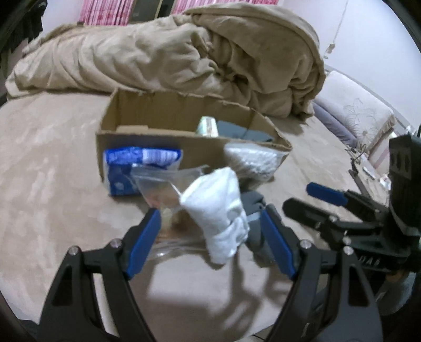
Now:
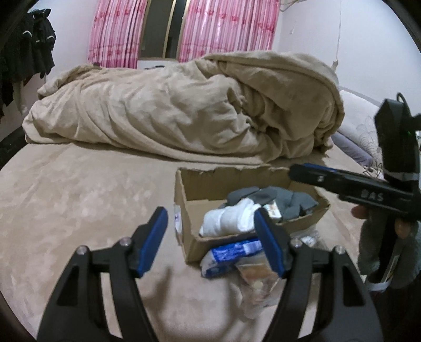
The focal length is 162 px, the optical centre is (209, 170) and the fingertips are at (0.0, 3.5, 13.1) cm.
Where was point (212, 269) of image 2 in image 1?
[115, 184]
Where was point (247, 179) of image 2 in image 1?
[193, 109]
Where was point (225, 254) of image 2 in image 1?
[117, 156]
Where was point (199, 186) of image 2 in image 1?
[138, 111]
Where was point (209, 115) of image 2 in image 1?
[168, 54]
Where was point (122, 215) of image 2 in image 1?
[64, 138]
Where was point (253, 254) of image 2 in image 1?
[156, 166]
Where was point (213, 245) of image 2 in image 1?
[110, 144]
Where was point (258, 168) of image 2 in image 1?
[205, 98]
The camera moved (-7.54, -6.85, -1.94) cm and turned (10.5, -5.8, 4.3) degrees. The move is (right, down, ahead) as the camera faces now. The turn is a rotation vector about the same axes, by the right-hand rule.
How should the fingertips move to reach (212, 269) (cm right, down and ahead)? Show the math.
Match in image 1: (115, 184)
Lens distortion: too large to triangulate
Depth ≈ 15.4 cm
Right of the camera ≈ 0.4 cm
Down from the camera ≈ 10.9 cm
Offset = (right, down, depth) - fingertips = (0.4, 10.9, 15.4) - (0.0, 3.5, 13.1) = (0.4, 7.4, 2.3) cm
Between the fingers? no
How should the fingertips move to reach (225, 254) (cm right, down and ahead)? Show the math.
Match in image 1: (117, 156)
Lens distortion: too large to triangulate
Depth ≈ 14.6 cm
Right of the camera ≈ 1.6 cm
Down from the camera ≈ 8.4 cm
Offset = (right, down, depth) - fingertips = (1.6, 8.4, 14.6) - (0.0, 3.5, 13.1) = (1.6, 4.9, 1.5) cm
Between the fingers? no
